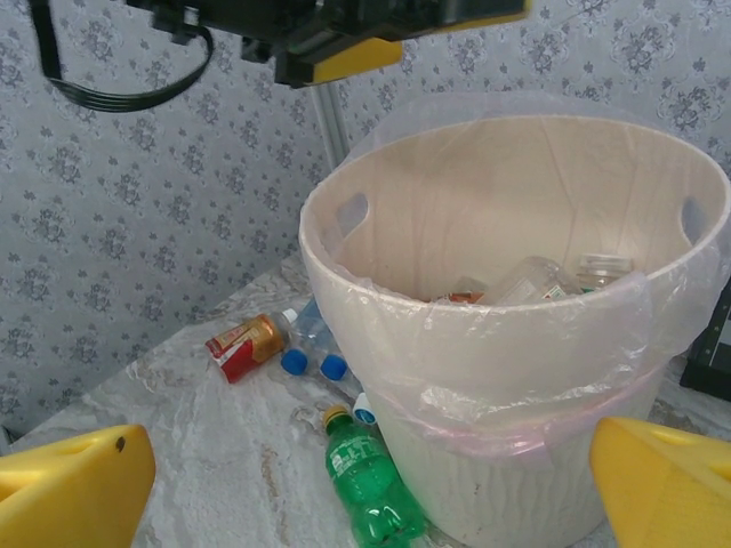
A person stands in front of the camera, facing it. Which of their hands, right or left, is nearer to the bin at (x=488, y=396)?

left

If the robot turned its wrist camera as little as possible so that the bin at (x=488, y=396) ended up dead centre, would it turn left or right?

right

